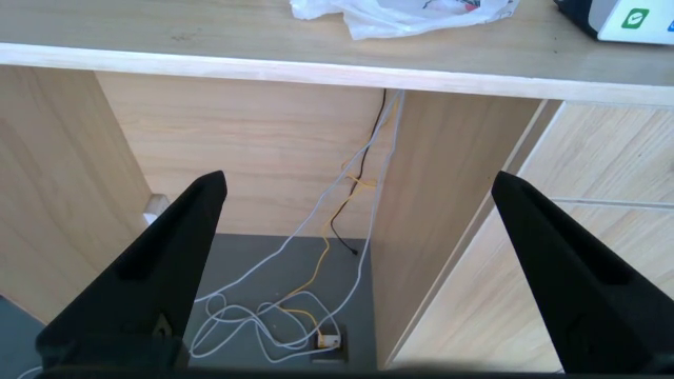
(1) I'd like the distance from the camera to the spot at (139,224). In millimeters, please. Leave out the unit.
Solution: 1051
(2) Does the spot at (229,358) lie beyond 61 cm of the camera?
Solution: Yes.
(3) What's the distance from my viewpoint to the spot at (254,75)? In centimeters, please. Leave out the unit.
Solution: 27.0
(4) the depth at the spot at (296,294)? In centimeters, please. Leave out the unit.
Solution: 114.2
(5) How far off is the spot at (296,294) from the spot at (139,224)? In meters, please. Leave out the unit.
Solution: 0.525
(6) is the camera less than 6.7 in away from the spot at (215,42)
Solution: No.
